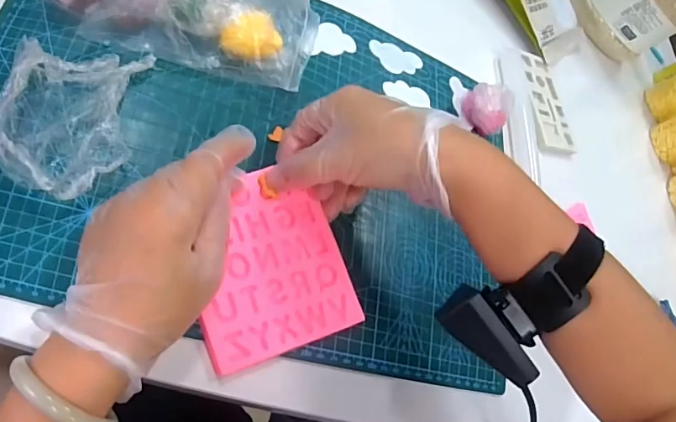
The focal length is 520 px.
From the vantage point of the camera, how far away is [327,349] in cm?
32.6

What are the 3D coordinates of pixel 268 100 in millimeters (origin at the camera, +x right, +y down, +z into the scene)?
(-49, -81, 370)

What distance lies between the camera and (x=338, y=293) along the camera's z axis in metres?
0.337

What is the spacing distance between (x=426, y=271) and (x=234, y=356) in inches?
6.58

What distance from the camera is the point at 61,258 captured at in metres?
0.264

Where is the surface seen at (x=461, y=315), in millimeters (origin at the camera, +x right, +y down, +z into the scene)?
(73, 60, 295)

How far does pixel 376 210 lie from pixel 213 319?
0.151 meters

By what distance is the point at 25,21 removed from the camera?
0.301 metres

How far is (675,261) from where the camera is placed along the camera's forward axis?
2.239 feet

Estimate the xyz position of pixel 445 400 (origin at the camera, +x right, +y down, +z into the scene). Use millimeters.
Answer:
(84, 140, 366)

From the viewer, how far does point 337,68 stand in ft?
1.358

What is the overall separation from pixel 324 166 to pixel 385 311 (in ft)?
0.379

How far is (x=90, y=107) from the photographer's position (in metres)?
0.296

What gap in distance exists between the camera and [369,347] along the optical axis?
34.2cm

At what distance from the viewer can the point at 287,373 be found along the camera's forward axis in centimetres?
30.8

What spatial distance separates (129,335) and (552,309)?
222mm
